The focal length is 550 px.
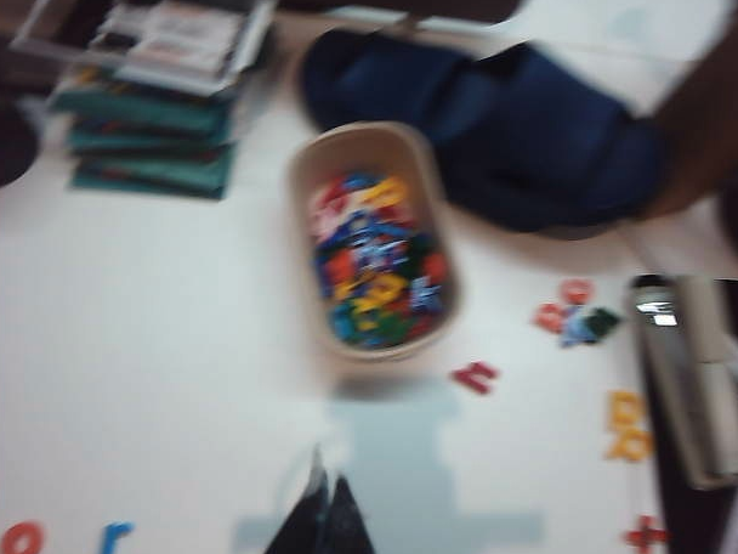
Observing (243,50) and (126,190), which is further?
(126,190)

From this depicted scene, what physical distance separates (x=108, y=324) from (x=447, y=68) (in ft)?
1.100

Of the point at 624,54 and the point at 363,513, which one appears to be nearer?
the point at 363,513

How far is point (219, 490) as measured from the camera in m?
0.386

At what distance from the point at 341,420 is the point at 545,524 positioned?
16.2 cm

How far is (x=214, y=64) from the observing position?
440 millimetres

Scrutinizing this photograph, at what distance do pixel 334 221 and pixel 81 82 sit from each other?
23.5cm

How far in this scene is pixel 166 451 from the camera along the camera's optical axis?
0.394 meters

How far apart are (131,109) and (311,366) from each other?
254 millimetres

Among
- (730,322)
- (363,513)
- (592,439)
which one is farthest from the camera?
(730,322)

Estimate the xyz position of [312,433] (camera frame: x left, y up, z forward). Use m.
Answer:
(0.041, -0.114, 0.406)

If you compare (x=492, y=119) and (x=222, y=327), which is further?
(x=222, y=327)

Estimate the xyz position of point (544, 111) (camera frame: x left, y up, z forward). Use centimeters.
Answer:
(-12.9, 12.2, 40.5)

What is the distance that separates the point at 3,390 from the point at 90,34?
27.9cm

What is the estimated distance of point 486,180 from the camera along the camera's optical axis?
435 millimetres

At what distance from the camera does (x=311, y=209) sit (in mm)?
461

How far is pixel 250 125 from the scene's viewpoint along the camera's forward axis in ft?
1.668

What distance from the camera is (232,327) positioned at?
1.420 ft

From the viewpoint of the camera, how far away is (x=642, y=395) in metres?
0.434

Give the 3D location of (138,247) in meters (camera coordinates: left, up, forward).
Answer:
(0.186, 0.024, 0.453)

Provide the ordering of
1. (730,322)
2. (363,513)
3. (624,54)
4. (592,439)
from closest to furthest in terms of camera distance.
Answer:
(363,513)
(592,439)
(730,322)
(624,54)

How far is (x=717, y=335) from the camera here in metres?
0.394

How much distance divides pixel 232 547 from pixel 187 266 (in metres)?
0.211
